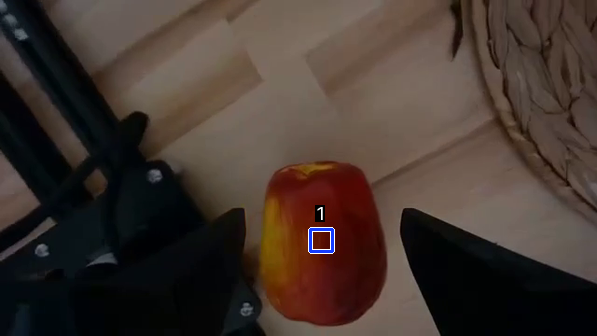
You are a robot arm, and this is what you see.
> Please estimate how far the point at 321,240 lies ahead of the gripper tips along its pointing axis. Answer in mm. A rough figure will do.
About 14 mm along the axis.
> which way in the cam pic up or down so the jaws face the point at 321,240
Go down to aim at the point at 321,240.
